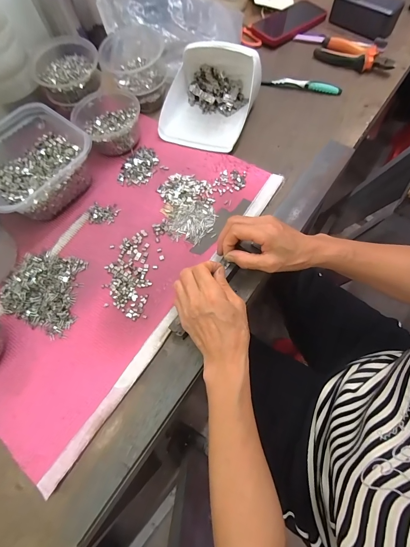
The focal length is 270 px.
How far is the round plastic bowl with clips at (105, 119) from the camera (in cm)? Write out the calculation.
Endpoints: (70, 120), (138, 120)
Actual size ≈ 12.2 cm
Size in pixels = 138 − 70 = 68 px
Distance = focal length × actual size ÷ size in pixels = 270 × 12.2 ÷ 68 = 48.4 cm
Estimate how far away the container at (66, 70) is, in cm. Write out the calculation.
Endpoints: (66, 35), (66, 106)
Actual size ≈ 12.8 cm
Size in pixels = 106 − 35 = 71 px
Distance = focal length × actual size ÷ size in pixels = 270 × 12.8 ÷ 71 = 48.7 cm
